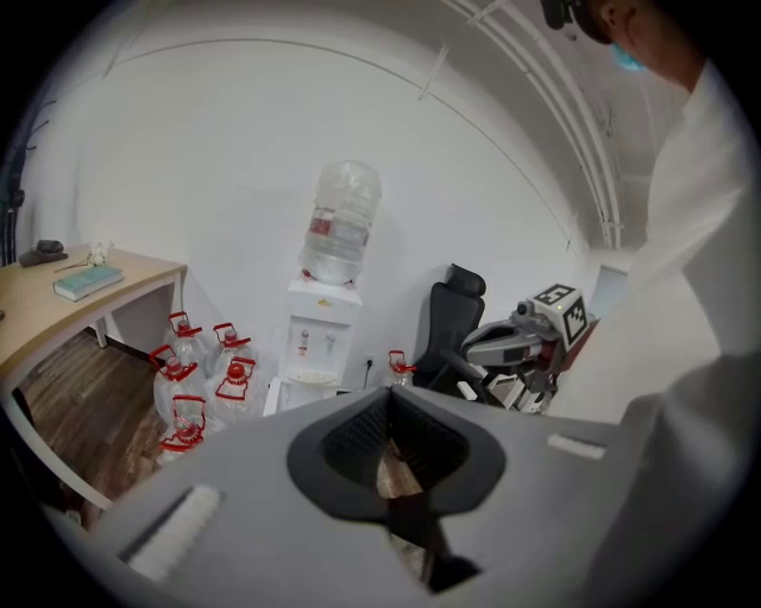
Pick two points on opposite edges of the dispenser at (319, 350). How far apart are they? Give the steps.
True size ≈ 27.6 cm
Edge pixels: (286, 344), (348, 356)
Size in pixels = √((348 - 286)² + (356 - 344)²) = 63 px
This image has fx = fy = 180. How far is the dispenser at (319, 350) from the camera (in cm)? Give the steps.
Distance = focal length · true size / size in pixels = 180 · 27.6 / 63 = 78.9 cm
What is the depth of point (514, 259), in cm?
132.4
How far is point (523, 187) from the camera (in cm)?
116.3
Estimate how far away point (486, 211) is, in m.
1.105
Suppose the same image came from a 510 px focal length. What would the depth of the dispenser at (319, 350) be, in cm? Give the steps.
Distance = focal length · true size / size in pixels = 510 · 27.6 / 63 = 223.4 cm
